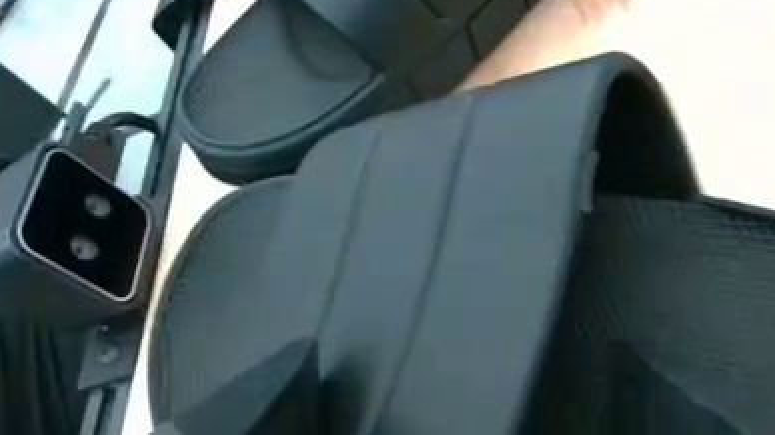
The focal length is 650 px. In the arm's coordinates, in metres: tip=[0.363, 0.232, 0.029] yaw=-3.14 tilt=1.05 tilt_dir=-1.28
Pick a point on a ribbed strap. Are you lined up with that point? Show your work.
Ribbed strap: at (499, 231)
Where the gripper would land, going straight down: (465, 360)
Gap right in the picture ~ 0.014 m
Gap up in the picture ~ 0.008 m
Picture right, in the arm's axes = (cos(yaw), sin(yaw)) = (cos(-3.14), sin(-3.14)) = (-1.000, -0.002)
Picture up, in the arm's axes = (-sin(yaw), cos(yaw)) = (0.002, -1.000)
Move = gap right * picture right + gap up * picture up = 0.014 * (-1.000, -0.002) + 0.008 * (0.002, -1.000) = (-0.014, -0.008) m
Target = tip + move = (0.363, 0.232) + (-0.014, -0.008) = (0.349, 0.224) m
Length of the move = sqrt((-0.014)**2 + (-0.008)**2) = 0.016 m
Lined up (within 0.02 m)? 0.016 < 0.02, so yes
